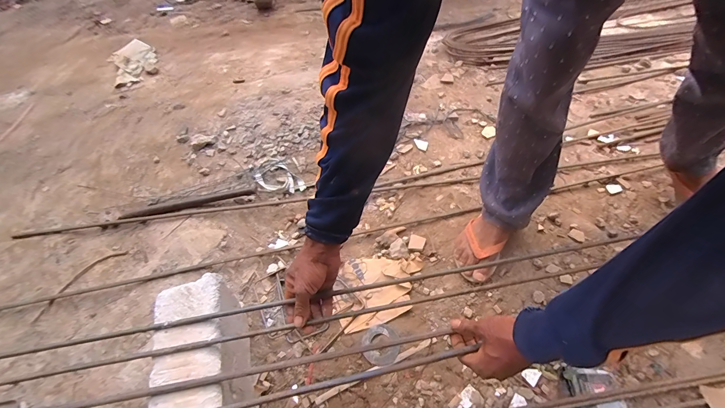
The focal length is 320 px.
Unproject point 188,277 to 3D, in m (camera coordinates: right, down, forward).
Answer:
(-0.395, 0.167, 0.722)

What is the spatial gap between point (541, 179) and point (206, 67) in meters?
1.271

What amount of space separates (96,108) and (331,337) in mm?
1158

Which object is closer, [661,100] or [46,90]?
[661,100]

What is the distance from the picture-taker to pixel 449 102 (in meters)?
1.106

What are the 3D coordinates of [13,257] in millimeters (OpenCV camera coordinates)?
(-843, 130, 769)

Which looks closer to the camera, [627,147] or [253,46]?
[627,147]

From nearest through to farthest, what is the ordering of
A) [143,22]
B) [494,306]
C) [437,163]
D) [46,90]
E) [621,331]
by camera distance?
[621,331] → [494,306] → [437,163] → [46,90] → [143,22]

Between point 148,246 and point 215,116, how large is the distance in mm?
491

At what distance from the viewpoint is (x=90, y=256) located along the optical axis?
0.777 meters

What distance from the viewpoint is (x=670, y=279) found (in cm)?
24.8

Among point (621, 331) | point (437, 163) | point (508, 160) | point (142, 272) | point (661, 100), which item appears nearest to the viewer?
point (621, 331)

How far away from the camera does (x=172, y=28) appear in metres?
1.472

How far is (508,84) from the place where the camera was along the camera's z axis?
1.696ft

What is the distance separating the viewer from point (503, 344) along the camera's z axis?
0.391m

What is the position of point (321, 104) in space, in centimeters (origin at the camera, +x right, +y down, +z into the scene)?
(-14.4, -35.3, 112.7)

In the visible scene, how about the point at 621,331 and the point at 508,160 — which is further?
the point at 508,160

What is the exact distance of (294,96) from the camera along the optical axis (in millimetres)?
1129

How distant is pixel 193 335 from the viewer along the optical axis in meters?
0.478

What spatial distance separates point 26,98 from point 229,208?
1035 mm

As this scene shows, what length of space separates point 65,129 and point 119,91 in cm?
22.8

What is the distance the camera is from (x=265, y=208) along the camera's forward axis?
2.791 feet

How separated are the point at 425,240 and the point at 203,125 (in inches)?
31.58
